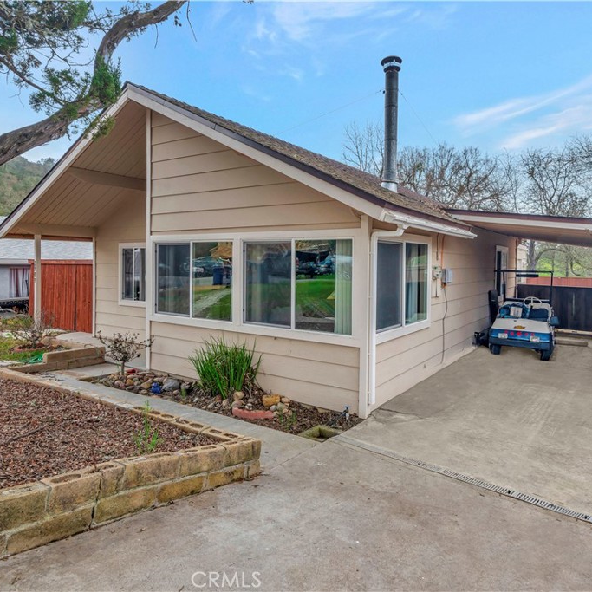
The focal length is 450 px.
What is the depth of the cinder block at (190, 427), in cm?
415.2
